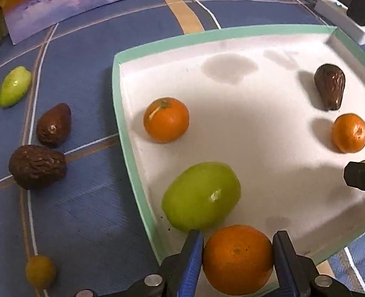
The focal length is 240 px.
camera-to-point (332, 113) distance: 0.200 meters.
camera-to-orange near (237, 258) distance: 0.100 meters.
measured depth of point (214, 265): 0.103 meters.
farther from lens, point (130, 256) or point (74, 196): Point (74, 196).
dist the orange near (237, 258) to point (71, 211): 0.136 meters.
